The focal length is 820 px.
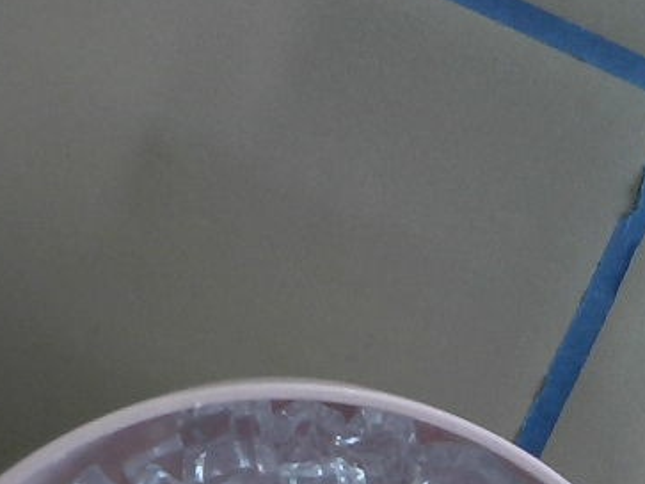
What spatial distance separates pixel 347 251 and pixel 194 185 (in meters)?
0.056

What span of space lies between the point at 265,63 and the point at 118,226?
74 mm

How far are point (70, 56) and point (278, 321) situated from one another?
114mm

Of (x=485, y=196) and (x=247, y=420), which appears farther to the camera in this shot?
(x=485, y=196)

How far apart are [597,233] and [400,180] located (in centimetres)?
6.9

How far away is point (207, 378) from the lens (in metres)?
0.280

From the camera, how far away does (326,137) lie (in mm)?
277

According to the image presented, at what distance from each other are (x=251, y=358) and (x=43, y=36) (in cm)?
13.0

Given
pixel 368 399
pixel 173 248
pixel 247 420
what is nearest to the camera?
pixel 368 399

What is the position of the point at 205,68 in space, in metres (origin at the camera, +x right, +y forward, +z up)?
(-0.039, 0.272, 0.058)

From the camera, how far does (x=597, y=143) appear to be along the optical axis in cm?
28.4

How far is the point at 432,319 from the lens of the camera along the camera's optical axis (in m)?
0.284

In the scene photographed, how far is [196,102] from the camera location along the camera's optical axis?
273 millimetres

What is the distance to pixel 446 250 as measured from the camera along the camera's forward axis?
28.3 cm

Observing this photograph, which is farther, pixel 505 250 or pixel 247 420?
pixel 505 250

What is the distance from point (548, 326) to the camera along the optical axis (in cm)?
28.7

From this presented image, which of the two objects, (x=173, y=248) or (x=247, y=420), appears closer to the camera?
(x=247, y=420)

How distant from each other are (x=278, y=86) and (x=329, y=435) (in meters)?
0.116

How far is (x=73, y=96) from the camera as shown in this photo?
27.0 cm

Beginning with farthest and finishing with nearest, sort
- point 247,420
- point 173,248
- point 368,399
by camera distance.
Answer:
point 173,248, point 247,420, point 368,399

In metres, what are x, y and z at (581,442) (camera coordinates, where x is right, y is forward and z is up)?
(0.088, 0.291, -0.068)

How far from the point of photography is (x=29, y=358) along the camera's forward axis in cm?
27.5

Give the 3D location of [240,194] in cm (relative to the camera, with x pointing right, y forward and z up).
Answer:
(-2.8, 27.6, 1.6)
